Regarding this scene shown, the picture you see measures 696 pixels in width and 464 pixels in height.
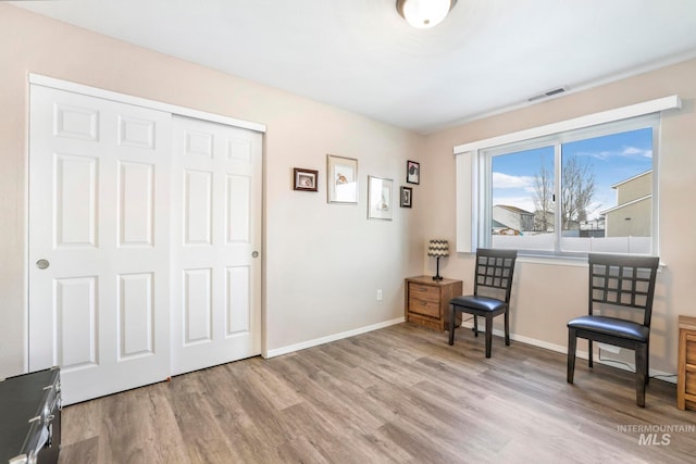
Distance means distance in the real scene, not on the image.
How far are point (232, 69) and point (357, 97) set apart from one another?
1.17 meters

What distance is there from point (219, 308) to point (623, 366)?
3.44m

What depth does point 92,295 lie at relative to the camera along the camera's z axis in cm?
205

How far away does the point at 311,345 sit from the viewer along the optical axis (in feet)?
9.98

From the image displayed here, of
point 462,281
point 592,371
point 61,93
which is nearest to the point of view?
point 61,93

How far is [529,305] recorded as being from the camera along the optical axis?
3.11 metres

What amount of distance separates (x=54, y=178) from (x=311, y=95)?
2.08 m

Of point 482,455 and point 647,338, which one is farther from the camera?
point 647,338

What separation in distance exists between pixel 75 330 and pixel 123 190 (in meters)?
0.98

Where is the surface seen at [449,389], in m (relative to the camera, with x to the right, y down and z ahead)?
(0.74, 1.15, 2.21)

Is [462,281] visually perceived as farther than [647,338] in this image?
Yes

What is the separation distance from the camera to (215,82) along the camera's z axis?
2.51 meters

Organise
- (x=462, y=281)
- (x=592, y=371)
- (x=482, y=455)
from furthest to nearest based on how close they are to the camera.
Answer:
(x=462, y=281)
(x=592, y=371)
(x=482, y=455)

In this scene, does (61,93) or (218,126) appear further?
(218,126)

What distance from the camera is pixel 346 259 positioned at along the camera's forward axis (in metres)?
3.34

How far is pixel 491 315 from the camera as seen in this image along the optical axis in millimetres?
2750

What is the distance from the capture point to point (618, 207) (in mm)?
2660

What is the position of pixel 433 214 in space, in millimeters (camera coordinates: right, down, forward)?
(1141, -233, 4047)

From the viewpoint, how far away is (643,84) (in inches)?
96.8

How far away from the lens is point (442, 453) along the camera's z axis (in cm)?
158

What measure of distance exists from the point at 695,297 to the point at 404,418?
235cm

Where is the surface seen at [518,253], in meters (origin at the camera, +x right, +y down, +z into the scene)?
(1.83, 0.23, 3.26)

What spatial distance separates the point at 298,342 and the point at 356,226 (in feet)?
4.48
